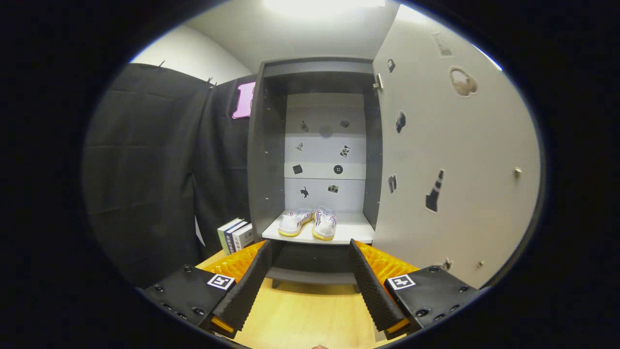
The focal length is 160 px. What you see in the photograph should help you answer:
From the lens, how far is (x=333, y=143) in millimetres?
654

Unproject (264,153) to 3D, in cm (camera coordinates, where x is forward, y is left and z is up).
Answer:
(45.4, 15.0, 9.4)

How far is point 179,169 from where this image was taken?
708mm

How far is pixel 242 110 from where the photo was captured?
2.737 feet

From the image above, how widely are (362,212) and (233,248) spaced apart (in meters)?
0.562

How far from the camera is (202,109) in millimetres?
807

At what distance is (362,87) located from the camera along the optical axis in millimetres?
487

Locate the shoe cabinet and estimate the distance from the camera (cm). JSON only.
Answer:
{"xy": [271, 159], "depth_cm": 51.6}

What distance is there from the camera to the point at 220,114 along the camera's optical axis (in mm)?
832

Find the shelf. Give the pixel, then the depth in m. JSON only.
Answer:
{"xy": [353, 233], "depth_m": 0.453}

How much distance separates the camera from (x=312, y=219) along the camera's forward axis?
544 mm

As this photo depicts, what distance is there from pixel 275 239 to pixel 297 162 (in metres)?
0.383

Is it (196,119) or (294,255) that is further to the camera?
(196,119)

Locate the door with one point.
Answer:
(460, 159)

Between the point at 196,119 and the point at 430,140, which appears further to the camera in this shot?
the point at 196,119

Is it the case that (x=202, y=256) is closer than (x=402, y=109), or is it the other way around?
(x=402, y=109)

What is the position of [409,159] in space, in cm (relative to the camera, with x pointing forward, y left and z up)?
(24.4, -16.9, 4.3)

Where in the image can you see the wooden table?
(310, 314)

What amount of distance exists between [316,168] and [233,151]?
532 mm

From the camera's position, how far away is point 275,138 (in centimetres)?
54.5

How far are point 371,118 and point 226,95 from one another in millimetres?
977
